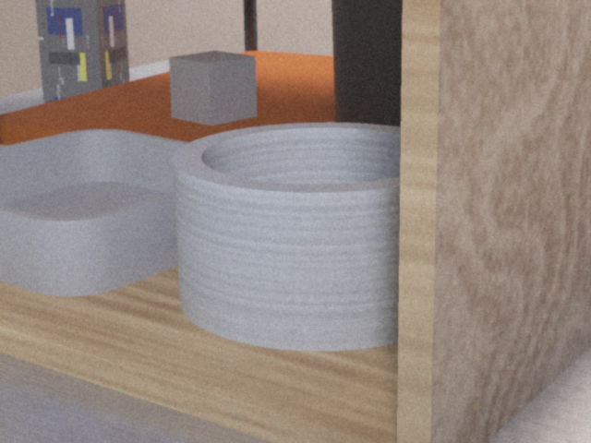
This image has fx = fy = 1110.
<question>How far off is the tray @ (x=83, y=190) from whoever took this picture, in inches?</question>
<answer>I'd say 19.2 inches.</answer>
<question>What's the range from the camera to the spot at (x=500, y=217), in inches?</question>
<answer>It's roughly 10.8 inches from the lens.</answer>
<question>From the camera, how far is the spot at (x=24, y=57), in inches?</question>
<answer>It's roughly 182.3 inches from the lens.</answer>
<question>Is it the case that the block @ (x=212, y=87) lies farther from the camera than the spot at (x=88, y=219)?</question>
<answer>Yes</answer>
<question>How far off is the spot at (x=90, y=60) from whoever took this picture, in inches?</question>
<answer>I'd estimate 28.9 inches.</answer>
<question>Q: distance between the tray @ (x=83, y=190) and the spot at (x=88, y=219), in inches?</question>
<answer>Looks like 4.9 inches.</answer>
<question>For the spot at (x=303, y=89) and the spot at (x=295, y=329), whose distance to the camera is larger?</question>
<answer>The spot at (x=303, y=89) is more distant.</answer>
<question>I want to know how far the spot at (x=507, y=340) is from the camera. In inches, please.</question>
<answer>Around 11.4 inches.</answer>
